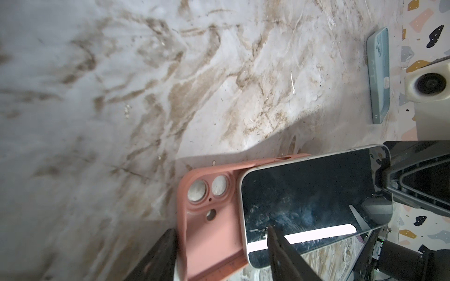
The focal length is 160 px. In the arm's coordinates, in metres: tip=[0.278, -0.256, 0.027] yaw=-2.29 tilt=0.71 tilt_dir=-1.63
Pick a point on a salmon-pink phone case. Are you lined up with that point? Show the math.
Salmon-pink phone case: pixel (211, 256)
Spot straight below the gripper: (207, 227)
Error right in the image ≈ 0.004 m
Error up in the image ≈ -0.021 m
Image right, in the arm's axes = (cos(yaw), sin(yaw)) = (cos(-2.29), sin(-2.29)) = (-0.659, -0.752)
Image up, in the arm's axes = (-sin(yaw), cos(yaw)) = (0.752, -0.659)
Move = error right × image right + error up × image up = 0.004 × (-0.659, -0.752) + (-0.021) × (0.752, -0.659) = (-0.018, 0.011) m
New position = tip + move = (0.278, -0.256) + (-0.018, 0.011) = (0.260, -0.245) m
Distance to move = √((-0.018)² + 0.011²) = 0.021 m
Lined up (within 0.02 m)? 0.021 ≥ 0.02, so no
